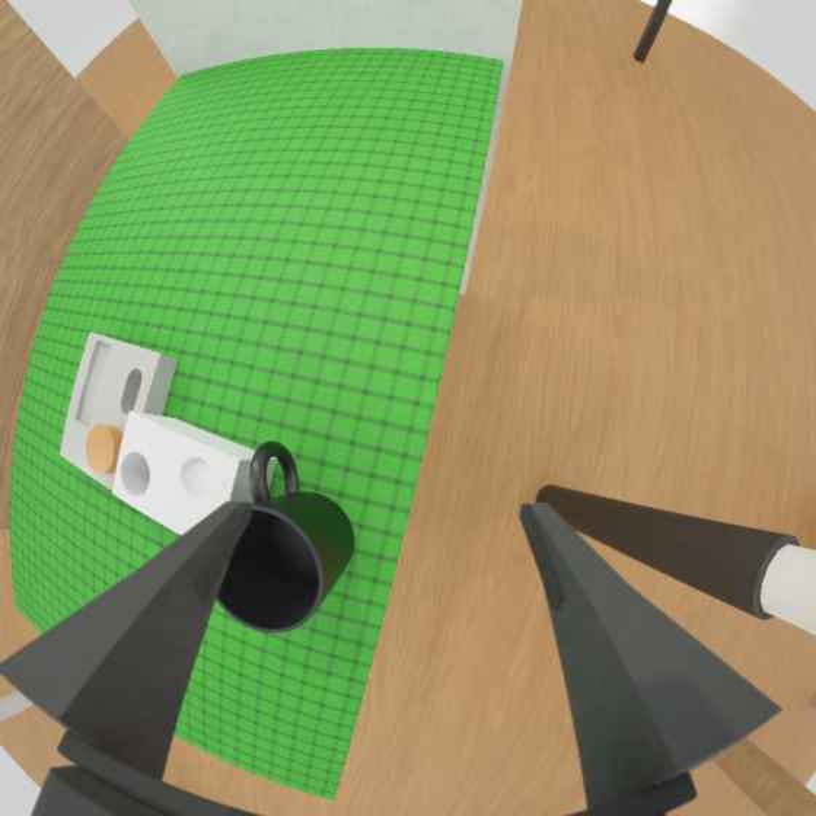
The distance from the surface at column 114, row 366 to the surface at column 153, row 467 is 12.6 cm.
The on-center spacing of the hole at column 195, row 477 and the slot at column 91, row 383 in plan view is 17.7 cm.
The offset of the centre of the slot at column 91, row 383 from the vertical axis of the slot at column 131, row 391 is 6.1 cm.
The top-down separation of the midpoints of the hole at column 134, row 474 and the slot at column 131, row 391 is 7.8 cm.
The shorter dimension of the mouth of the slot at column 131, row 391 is 2.0 cm.
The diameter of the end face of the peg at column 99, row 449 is 4.2 cm.
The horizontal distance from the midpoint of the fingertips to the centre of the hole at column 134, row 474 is 18.9 cm.
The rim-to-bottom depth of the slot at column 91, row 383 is 0.7 cm.
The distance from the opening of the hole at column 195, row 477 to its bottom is 0.6 cm.
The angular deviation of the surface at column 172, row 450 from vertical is 90 deg.
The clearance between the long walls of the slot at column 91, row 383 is 2.7 cm.
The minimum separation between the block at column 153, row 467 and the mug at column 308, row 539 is 0.4 cm.
